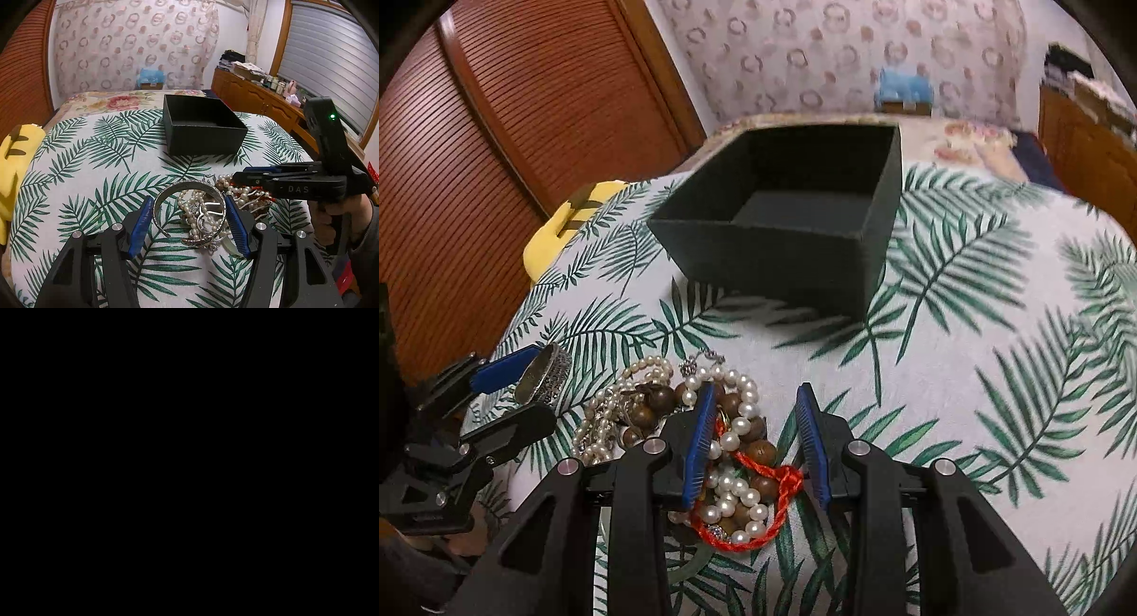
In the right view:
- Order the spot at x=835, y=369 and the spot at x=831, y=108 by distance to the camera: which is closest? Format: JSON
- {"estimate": "spot at x=835, y=369"}
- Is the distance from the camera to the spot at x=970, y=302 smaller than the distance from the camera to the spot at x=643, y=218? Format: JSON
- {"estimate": true}
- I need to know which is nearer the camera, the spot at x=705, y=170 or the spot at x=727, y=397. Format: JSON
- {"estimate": "spot at x=727, y=397"}
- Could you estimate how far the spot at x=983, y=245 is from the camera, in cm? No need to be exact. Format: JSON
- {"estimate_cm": 14}
